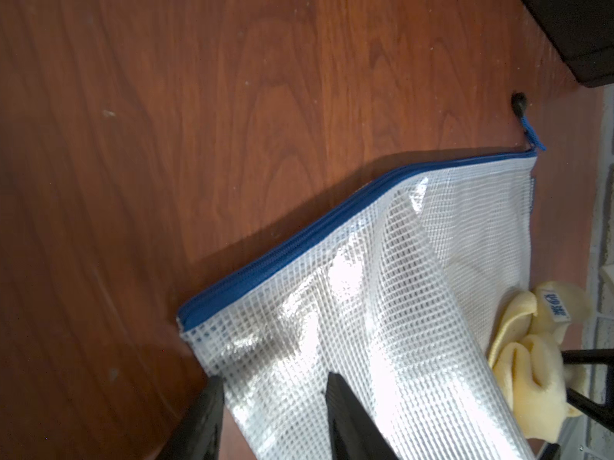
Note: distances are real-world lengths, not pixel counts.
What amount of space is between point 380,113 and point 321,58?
42mm

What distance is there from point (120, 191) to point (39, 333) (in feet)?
0.136

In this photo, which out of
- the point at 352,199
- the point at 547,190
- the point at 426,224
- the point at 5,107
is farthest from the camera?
the point at 547,190

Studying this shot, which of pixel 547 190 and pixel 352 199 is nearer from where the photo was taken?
pixel 352 199

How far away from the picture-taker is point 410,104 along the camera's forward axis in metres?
0.154

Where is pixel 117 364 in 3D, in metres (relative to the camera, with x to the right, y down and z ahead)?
(-0.058, 0.039, 0.073)

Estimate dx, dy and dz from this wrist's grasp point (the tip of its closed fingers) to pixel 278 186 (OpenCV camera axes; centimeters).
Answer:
(-0.2, -6.8, 1.0)

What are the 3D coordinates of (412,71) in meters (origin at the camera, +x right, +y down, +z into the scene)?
(0.058, -0.083, 0.153)

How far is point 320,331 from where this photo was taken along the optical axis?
0.359 feet

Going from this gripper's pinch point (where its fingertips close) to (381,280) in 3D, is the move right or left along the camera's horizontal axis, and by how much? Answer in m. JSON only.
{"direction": "right", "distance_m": 0.047}

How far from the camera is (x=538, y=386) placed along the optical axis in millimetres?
239

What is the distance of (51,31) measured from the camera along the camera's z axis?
2.37 inches

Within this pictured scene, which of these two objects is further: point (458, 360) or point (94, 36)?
point (458, 360)

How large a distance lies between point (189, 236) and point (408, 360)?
122 millimetres

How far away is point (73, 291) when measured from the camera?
0.214 ft

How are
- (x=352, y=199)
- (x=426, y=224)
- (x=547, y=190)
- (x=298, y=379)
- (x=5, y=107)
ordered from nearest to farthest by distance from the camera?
(x=5, y=107), (x=298, y=379), (x=352, y=199), (x=426, y=224), (x=547, y=190)

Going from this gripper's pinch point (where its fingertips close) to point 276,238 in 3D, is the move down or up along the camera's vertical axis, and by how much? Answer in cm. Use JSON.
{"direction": "up", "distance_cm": 4.8}

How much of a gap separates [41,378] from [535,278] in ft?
1.307

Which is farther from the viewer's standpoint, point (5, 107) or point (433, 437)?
point (433, 437)

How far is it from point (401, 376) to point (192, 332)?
10.9cm

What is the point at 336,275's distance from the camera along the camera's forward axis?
0.115 metres

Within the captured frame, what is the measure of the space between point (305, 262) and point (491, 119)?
7.97 inches

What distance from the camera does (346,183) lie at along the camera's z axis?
0.417 feet

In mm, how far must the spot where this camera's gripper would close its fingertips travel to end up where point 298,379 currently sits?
13

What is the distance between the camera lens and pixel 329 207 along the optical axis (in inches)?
4.77

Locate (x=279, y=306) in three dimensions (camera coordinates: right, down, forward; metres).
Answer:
(-0.011, 0.028, 0.099)

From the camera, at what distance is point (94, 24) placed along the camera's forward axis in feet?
0.215
